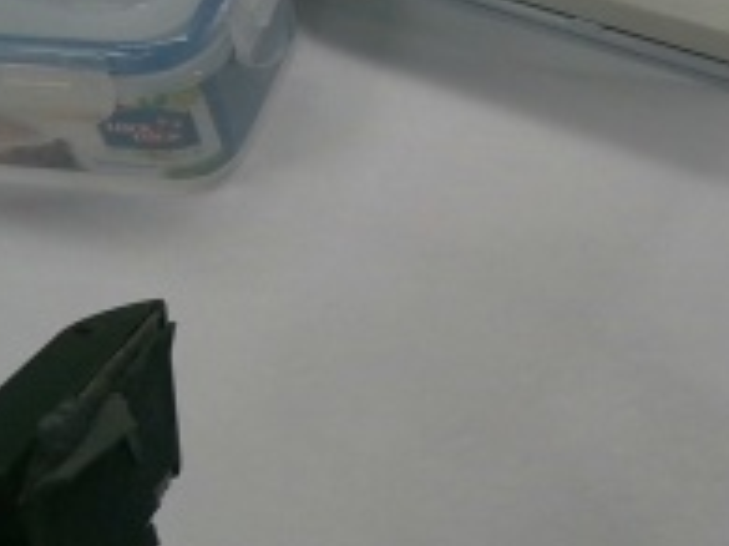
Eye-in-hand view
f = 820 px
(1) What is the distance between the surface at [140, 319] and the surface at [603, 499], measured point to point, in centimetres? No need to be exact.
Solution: 11
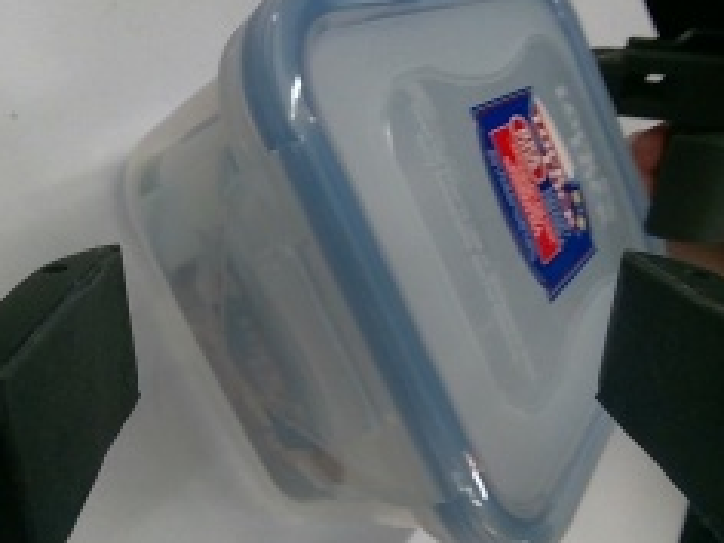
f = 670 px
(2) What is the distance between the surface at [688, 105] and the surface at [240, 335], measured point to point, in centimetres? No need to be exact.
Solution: 17
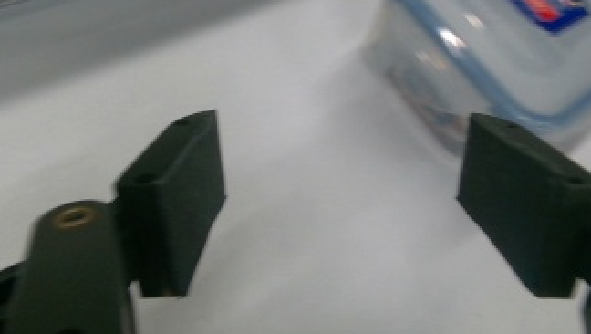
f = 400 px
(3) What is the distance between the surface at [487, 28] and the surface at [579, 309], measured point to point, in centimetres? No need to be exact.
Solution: 12
